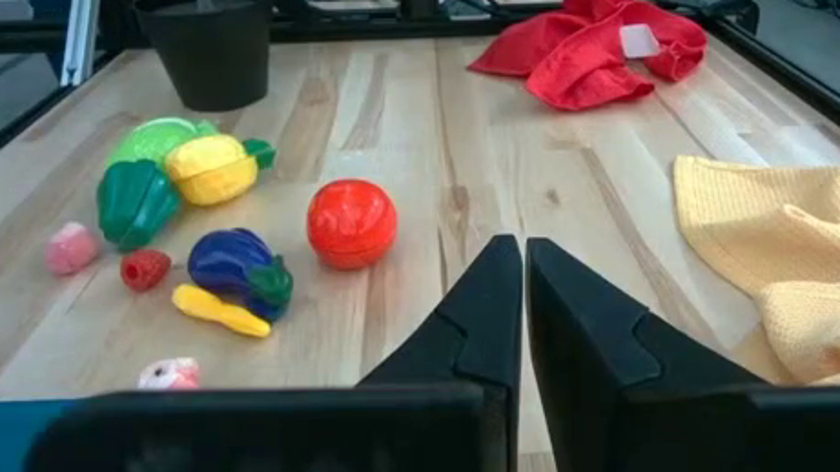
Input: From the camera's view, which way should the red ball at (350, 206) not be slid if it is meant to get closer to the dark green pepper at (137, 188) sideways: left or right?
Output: right
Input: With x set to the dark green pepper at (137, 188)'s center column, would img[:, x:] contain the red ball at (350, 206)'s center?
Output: yes
